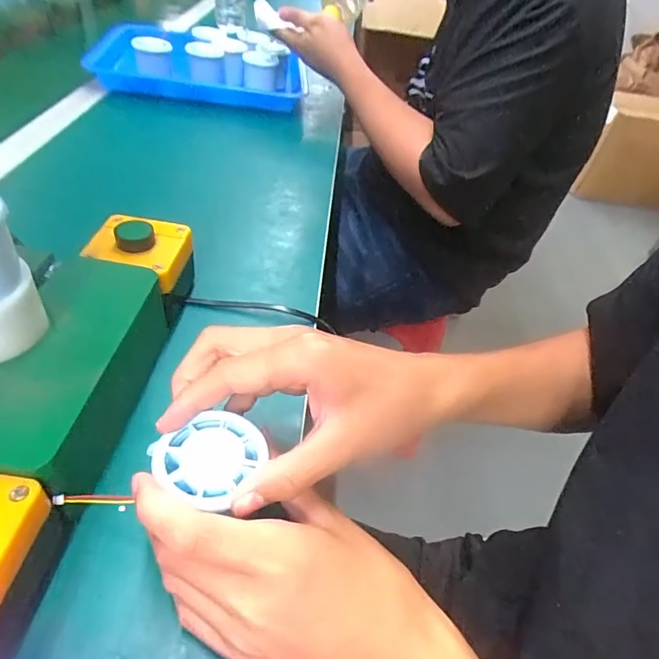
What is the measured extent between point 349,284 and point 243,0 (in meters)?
0.78

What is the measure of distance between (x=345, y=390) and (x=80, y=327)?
0.18m

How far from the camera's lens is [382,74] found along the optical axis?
4.426ft

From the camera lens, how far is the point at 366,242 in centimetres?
75.6

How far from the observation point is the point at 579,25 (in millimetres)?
508

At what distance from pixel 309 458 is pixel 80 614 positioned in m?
0.14

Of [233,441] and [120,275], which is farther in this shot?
[120,275]

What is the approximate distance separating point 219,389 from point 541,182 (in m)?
0.59

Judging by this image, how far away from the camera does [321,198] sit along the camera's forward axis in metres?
0.58

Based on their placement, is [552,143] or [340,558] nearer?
[340,558]

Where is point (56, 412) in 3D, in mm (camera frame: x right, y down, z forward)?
(-145, 44, 249)

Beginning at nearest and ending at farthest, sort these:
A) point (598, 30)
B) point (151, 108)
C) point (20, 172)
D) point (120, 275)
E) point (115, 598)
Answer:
point (115, 598)
point (120, 275)
point (598, 30)
point (20, 172)
point (151, 108)

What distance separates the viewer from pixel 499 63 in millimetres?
521

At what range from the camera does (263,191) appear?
56.0cm

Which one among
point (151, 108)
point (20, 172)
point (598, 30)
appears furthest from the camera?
point (151, 108)

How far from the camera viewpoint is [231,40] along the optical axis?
2.548 ft

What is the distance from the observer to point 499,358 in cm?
30.5

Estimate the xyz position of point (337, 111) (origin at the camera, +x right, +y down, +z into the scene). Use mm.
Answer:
(14, -372, 800)

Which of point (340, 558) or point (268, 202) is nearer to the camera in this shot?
point (340, 558)

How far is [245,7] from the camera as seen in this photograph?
1086mm

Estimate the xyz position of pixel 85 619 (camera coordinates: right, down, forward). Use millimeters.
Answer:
(-121, 144, 232)

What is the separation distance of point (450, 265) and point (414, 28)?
83.9 cm

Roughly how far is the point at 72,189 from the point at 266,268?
0.35m
